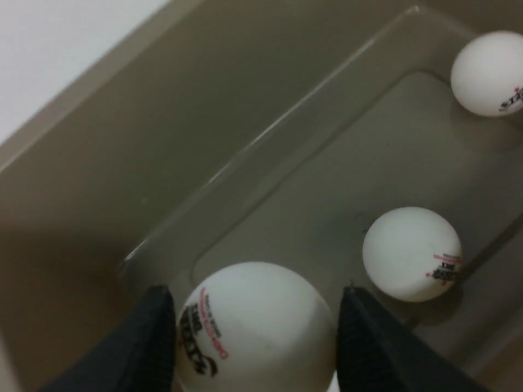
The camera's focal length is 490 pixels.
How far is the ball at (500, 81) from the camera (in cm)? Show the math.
Physical size: about 4.0 cm
Edges: (478, 37), (515, 111)
Size in pixels = sqrt((515 - 478)^2 + (111 - 37)^2) = 83 px
Depth = focal length * physical size / size in pixels = 490 * 4.0 / 83 = 23.6 cm
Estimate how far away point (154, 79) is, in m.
0.237
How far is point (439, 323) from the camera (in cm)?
22.3
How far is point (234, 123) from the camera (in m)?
0.287
